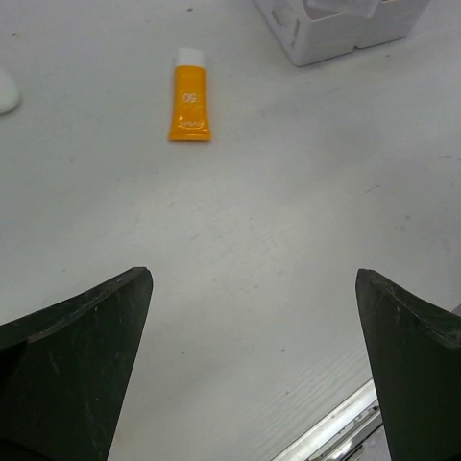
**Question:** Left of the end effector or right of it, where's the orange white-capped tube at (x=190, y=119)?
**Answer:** left

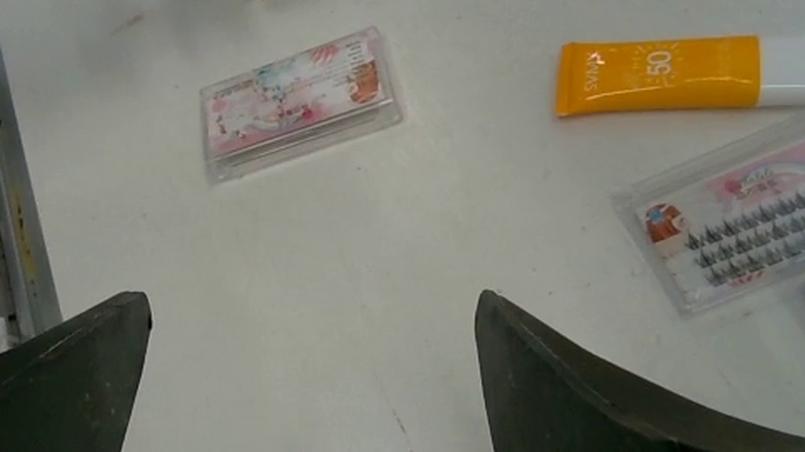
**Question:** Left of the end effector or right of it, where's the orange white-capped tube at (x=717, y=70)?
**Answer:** right

